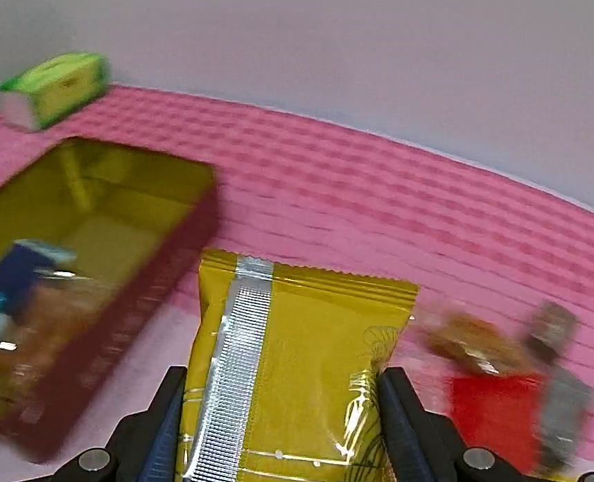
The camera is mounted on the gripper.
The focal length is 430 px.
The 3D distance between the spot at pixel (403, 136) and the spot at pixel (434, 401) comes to 31.9 cm.
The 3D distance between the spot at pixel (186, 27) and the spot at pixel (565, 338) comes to 50.7 cm.
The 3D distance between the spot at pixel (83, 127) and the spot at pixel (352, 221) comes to 34.5 cm.
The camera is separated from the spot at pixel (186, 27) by 47.0 cm.
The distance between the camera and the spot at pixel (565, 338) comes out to 23.6 cm.
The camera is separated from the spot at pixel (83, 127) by 45.9 cm.
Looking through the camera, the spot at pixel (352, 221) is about 34.2 cm away.
